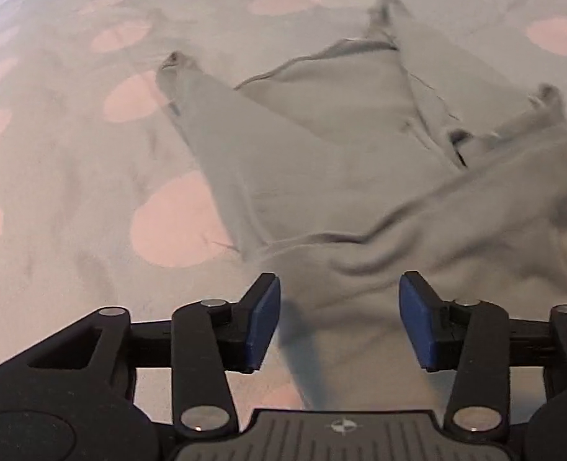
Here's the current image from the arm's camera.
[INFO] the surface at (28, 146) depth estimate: 35 cm
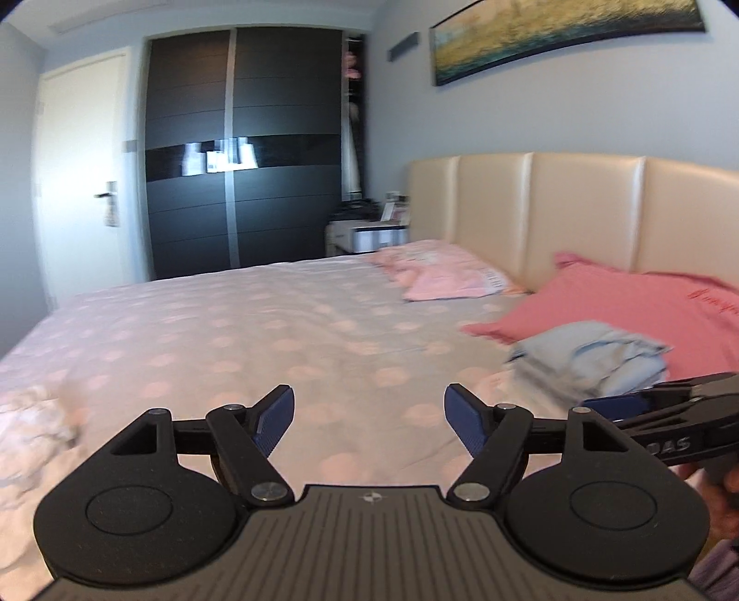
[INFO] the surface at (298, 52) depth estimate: 212 cm
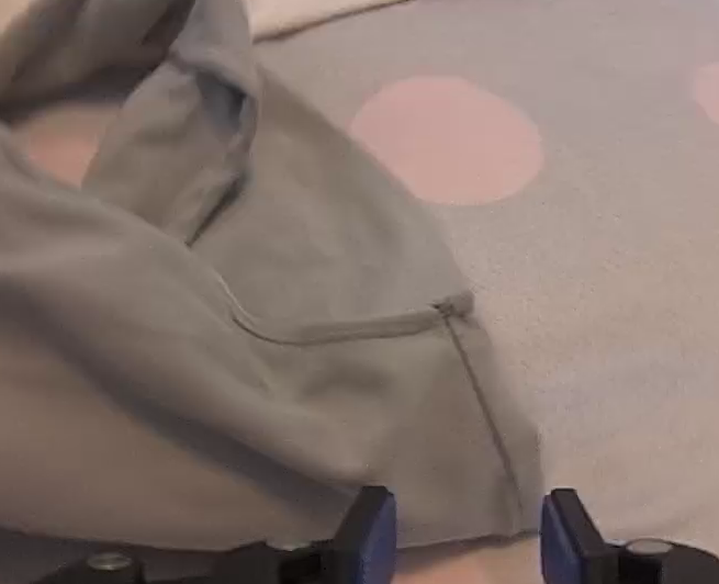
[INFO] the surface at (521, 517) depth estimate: 21 cm
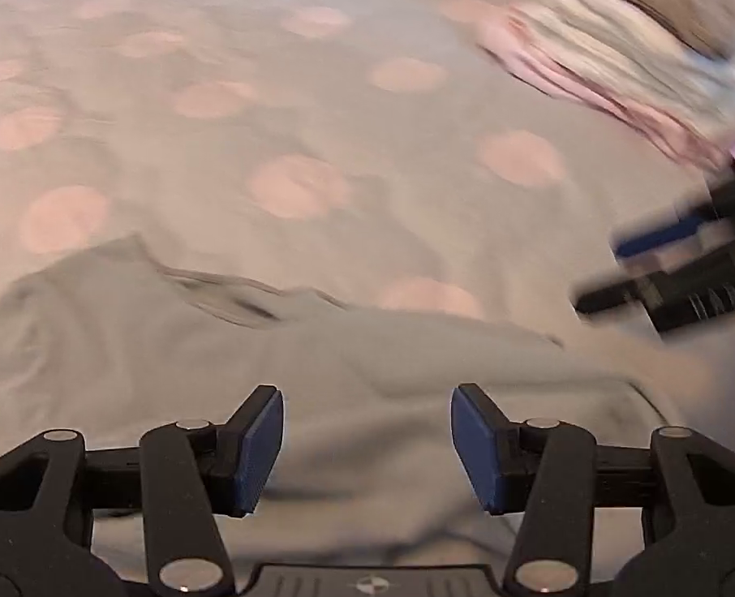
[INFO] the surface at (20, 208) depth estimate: 41 cm
